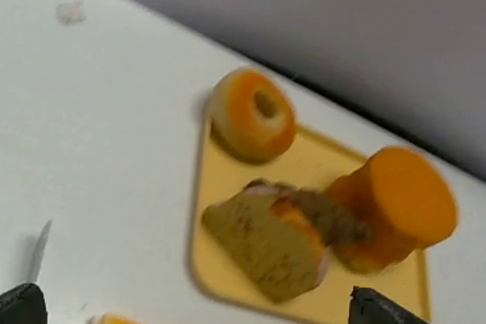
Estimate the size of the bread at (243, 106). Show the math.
True size: about 9.2 cm
Edges: (222, 79), (281, 153)
Size in the image = sqrt((281 - 222)^2 + (153 - 79)^2) = 95 px
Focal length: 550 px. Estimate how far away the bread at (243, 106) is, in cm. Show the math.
Depth = focal length * true size / size in the image = 550 * 9.2 / 95 = 53.3 cm
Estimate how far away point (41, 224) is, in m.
0.424
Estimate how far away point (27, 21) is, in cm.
47.9
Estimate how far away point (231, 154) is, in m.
0.549
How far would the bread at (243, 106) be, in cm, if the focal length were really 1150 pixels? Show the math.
Depth = focal length * true size / size in the image = 1150 * 9.2 / 95 = 111.4 cm
